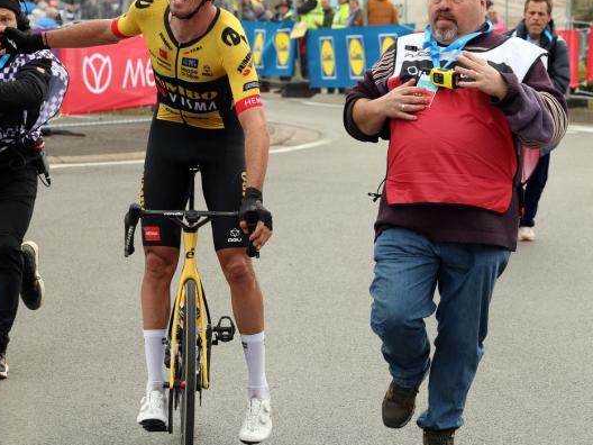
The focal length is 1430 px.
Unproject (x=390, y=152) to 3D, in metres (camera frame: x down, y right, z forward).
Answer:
(-0.26, 0.35, 5.25)

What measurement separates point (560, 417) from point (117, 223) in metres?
5.94

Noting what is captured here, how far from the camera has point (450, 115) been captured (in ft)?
16.7

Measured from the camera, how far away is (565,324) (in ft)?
26.5

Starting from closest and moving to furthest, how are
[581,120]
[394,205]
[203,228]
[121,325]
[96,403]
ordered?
[394,205] → [96,403] → [121,325] → [203,228] → [581,120]

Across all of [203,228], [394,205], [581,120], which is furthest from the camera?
[581,120]

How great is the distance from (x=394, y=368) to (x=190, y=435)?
88 cm

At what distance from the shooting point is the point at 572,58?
2156 cm

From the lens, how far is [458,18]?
203 inches

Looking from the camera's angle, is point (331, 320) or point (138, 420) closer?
point (138, 420)

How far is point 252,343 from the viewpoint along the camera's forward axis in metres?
5.72

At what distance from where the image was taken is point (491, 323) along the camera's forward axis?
8.09 metres

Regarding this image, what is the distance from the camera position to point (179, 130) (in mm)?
5660

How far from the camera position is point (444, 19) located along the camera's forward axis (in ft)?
16.9

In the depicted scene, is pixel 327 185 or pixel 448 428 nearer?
pixel 448 428

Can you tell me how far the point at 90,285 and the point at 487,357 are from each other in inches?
115

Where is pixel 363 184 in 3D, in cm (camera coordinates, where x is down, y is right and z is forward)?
(-37, 65, 1392)

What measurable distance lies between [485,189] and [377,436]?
1296 mm

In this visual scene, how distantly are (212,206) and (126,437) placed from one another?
1.01 meters

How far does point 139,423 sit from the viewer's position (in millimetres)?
5539

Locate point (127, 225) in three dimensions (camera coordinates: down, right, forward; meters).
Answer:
(0.01, -0.61, 5.15)

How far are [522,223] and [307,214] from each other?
6.60 feet

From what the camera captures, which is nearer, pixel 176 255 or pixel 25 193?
pixel 176 255
